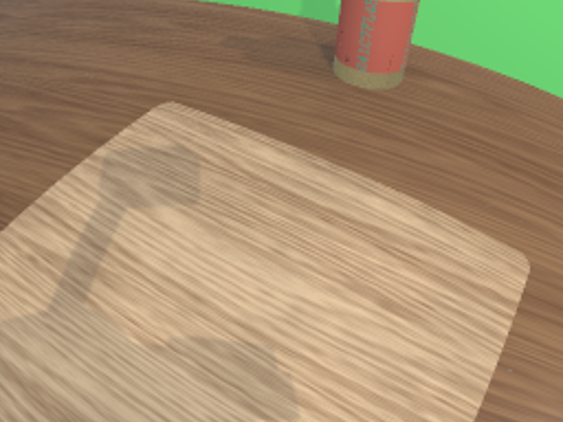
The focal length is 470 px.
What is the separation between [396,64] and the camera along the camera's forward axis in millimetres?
364

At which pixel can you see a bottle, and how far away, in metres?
(379, 9), 0.326 metres

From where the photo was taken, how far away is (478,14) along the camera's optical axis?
458 millimetres

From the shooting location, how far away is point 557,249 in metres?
0.26

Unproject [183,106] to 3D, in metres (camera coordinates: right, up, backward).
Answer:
(-0.073, 0.080, -0.348)

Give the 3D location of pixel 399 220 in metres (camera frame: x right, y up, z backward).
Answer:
(0.067, -0.005, -0.268)

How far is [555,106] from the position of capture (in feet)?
1.27

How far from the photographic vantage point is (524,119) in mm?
364

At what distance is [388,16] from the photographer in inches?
12.96

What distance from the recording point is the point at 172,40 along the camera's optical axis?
438 mm

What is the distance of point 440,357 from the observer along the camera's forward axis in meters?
0.21
